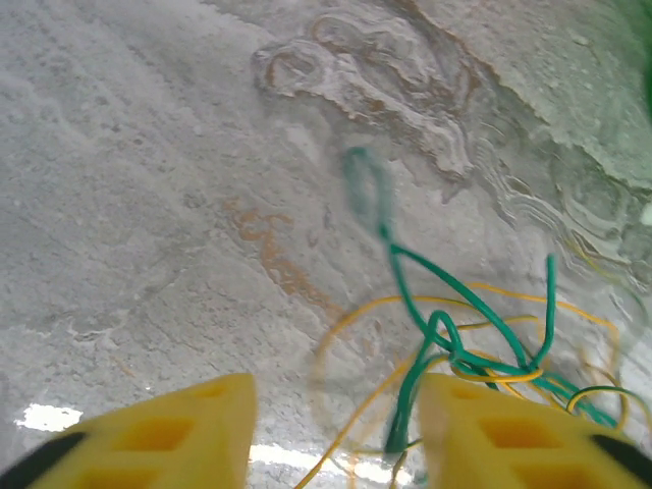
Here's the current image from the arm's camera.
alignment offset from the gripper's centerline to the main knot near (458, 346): 2 in to the right, 2 in down.
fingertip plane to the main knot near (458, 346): 3 in.
